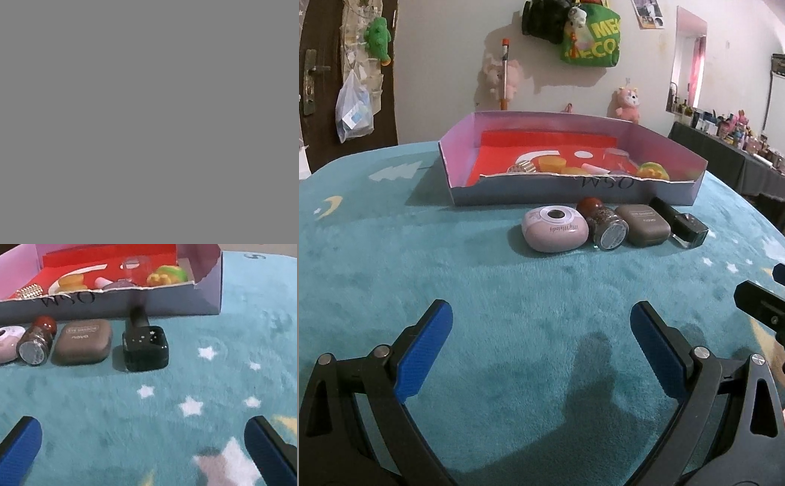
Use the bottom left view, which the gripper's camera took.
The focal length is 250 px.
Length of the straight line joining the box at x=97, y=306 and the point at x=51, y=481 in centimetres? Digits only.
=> 17.2
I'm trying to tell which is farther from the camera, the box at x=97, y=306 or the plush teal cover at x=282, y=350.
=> box
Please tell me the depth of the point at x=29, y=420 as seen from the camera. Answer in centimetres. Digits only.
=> 10.3
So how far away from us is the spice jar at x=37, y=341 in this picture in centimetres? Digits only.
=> 19.4
